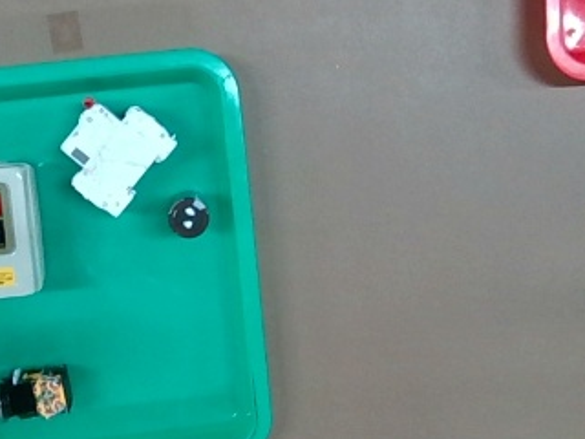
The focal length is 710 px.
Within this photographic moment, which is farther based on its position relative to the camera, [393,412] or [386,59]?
[393,412]

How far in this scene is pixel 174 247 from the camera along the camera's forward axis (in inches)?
22.54

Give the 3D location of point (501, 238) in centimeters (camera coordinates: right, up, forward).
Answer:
(17.5, -1.6, 61.9)

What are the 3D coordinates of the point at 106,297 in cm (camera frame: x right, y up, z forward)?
(-15.3, -6.4, 57.0)

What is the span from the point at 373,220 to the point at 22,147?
291 millimetres

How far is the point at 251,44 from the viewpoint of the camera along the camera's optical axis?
56.1 cm

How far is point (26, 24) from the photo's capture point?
0.53 m

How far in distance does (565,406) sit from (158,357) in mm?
362

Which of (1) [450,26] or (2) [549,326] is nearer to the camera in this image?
(1) [450,26]

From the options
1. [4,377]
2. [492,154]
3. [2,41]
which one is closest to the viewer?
[2,41]

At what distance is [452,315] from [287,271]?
0.15 metres

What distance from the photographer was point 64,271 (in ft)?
1.84

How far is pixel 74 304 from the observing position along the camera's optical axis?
56.6 centimetres

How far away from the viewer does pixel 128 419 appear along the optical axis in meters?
0.59

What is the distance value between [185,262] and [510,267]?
277 mm

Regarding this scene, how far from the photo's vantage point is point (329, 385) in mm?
613

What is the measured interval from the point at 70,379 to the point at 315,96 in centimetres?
30.7

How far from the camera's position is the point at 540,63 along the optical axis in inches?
23.70

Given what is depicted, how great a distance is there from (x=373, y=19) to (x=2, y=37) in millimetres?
293

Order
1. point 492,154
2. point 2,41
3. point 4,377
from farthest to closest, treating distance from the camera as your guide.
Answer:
1. point 492,154
2. point 4,377
3. point 2,41

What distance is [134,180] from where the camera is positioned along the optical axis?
1.721 feet

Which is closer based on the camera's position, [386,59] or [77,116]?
[77,116]

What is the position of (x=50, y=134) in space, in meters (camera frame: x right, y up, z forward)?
(-0.191, 0.067, 0.542)
